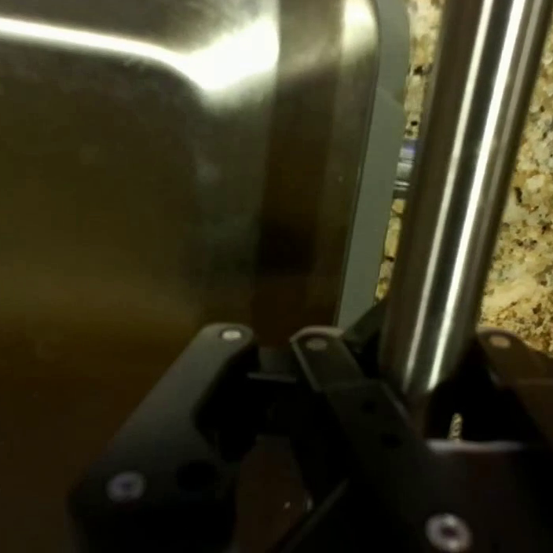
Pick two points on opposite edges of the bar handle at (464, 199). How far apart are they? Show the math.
True size ≈ 1.8 cm
Edges: (411, 189), (502, 206)
Size in the image = √((502 − 411)² + (206 − 189)²) = 93 px
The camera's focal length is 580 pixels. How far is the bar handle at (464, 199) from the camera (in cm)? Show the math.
Distance from the camera = focal length × true size / size in the image = 580 × 1.8 / 93 = 11.2 cm
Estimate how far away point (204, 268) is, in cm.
17.2
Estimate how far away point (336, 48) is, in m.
0.168
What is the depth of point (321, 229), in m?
0.184
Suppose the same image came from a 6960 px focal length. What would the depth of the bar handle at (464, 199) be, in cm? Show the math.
Distance from the camera = focal length × true size / size in the image = 6960 × 1.8 / 93 = 134.7 cm
